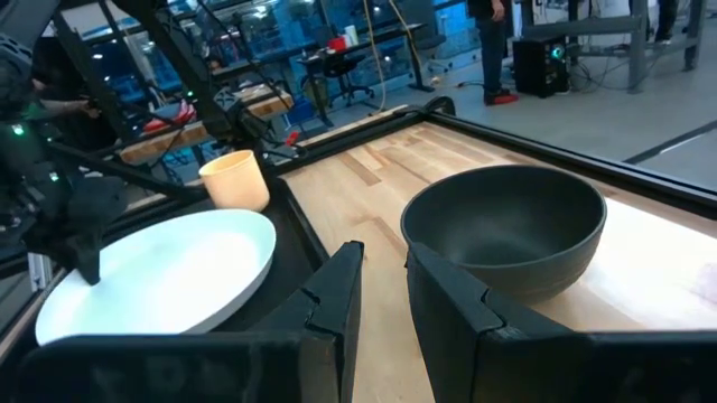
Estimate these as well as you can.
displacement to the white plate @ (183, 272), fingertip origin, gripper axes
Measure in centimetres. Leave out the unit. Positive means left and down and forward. [24.1, 20.3, 32.1]
